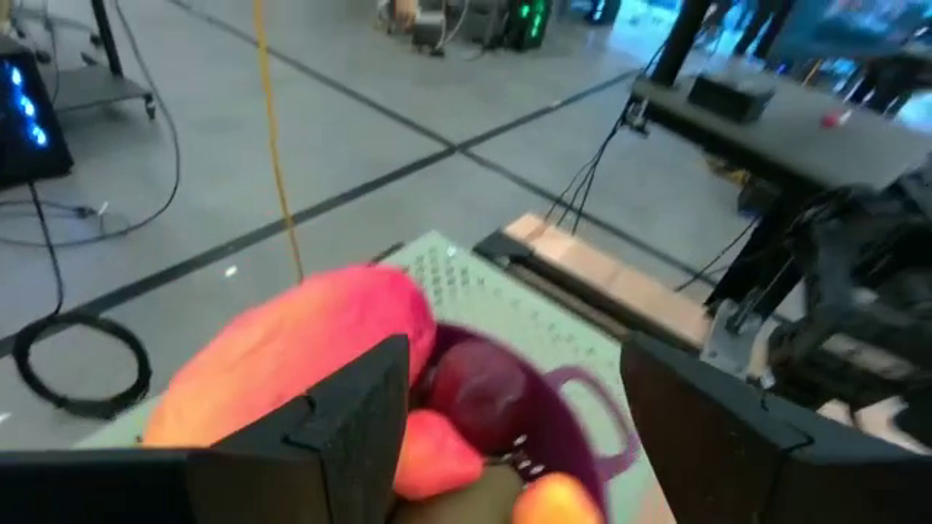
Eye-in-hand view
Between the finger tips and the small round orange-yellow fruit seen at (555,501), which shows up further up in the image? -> The finger tips.
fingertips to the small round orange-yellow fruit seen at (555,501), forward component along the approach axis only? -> About 2.9 cm.
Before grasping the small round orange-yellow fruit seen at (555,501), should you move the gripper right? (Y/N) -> Y.
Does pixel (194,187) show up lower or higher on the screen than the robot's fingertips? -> Higher.
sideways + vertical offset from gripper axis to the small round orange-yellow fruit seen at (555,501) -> Right: 2.0 cm, down: 7.7 cm.
